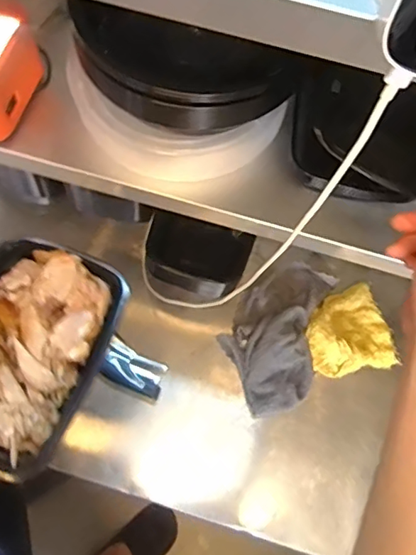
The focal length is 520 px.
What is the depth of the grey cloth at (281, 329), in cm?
75.7
